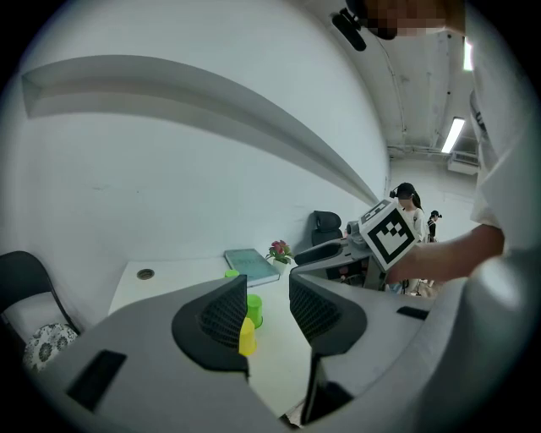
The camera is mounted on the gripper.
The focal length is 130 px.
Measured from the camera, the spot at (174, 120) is 35.7 centimeters away.
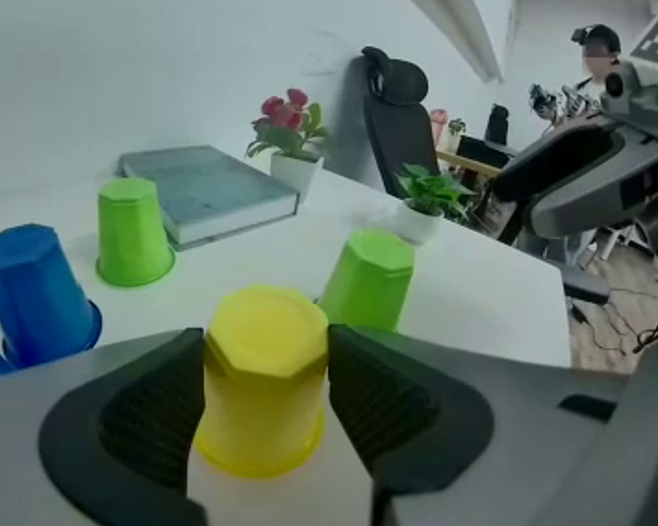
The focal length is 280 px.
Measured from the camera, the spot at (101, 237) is 17.8 centimeters away.
